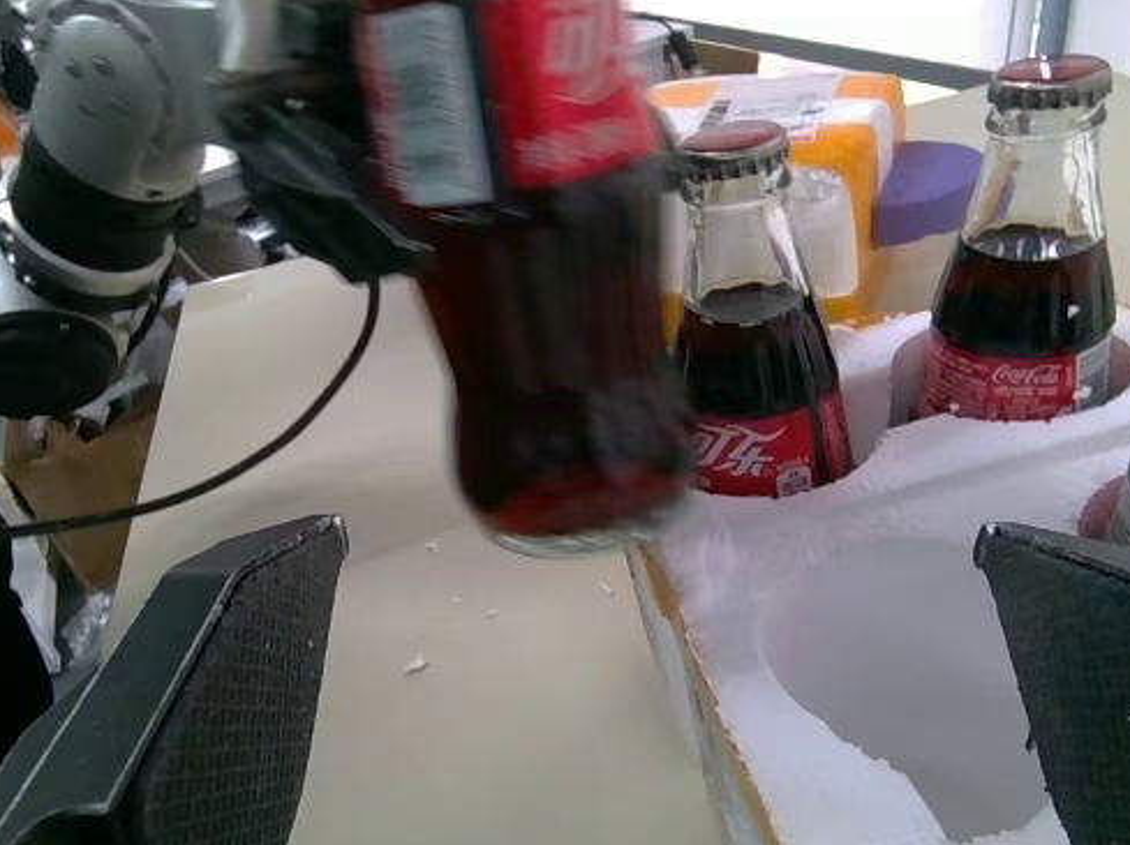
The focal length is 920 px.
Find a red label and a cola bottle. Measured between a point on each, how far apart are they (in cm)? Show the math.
Red label: at (553, 28), depth ≈ 14.8 cm
Cola bottle: at (1027, 298), depth ≈ 24.5 cm
Gap in the image plane ≈ 13.2 cm
Depth gap = 24.5 - 14.8 = 9.7 cm
Distance = sqrt(gap in the image plane^2 + depth gap^2) = sqrt(13.2^2 + 9.7^2) = 16.4 cm
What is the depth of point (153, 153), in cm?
31.7
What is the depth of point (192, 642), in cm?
6.8
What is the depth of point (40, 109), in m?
0.317
